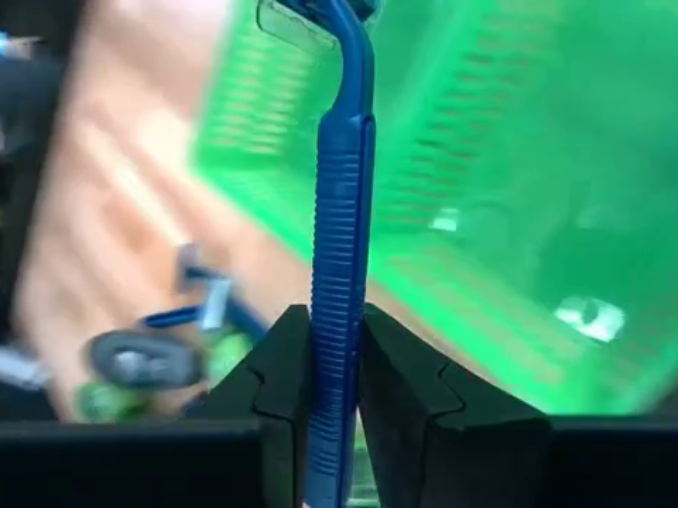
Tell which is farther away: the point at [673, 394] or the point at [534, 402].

point at [673, 394]

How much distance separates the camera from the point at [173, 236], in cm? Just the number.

35.3

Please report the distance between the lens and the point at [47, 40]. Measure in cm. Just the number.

40.2

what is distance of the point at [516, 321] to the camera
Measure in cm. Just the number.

19.2

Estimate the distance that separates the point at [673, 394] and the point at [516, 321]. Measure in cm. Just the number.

6.0

